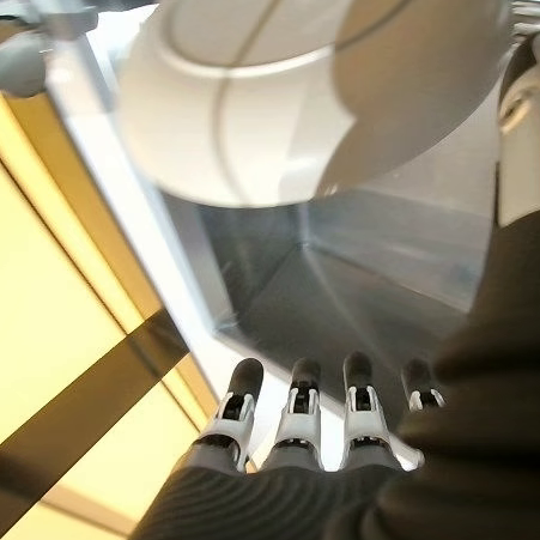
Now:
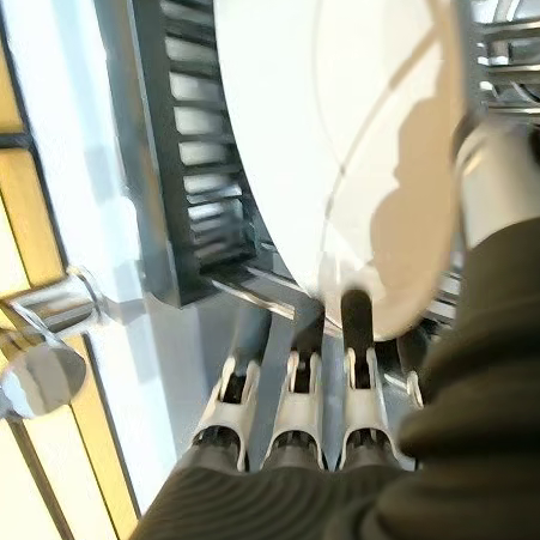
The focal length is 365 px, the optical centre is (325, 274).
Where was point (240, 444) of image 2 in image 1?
on the gripper
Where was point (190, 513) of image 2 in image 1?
on the gripper
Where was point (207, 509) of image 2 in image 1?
on the gripper
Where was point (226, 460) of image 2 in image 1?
on the gripper
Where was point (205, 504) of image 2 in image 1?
on the gripper
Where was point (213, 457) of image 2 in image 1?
on the gripper
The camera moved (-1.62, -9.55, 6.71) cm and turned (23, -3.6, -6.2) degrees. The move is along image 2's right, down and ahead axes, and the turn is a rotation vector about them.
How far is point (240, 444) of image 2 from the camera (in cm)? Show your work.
Match in image 1: it moves with the camera, so can't triangulate
Estimated depth ≈ 9.6 cm
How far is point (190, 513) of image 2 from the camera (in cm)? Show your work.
Match in image 1: it moves with the camera, so can't triangulate
Estimated depth ≈ 6.5 cm
